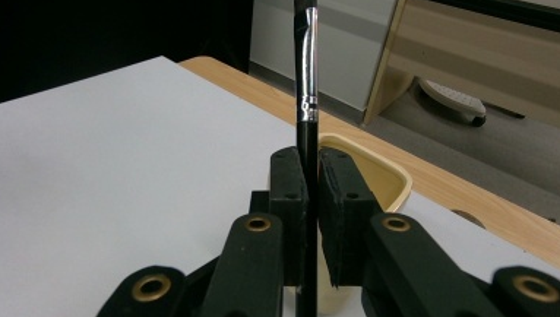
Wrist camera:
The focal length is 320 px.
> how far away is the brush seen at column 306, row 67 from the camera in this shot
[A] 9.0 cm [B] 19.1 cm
A
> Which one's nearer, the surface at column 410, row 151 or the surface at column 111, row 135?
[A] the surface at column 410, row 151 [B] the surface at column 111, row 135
B
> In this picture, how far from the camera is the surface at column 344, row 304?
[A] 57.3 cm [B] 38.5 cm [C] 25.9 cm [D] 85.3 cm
C
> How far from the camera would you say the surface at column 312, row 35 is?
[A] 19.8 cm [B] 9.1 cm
B
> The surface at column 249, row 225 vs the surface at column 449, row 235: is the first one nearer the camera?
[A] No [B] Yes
B
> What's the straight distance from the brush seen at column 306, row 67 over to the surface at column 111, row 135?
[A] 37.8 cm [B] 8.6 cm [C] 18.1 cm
A
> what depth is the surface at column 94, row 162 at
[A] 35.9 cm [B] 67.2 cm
A
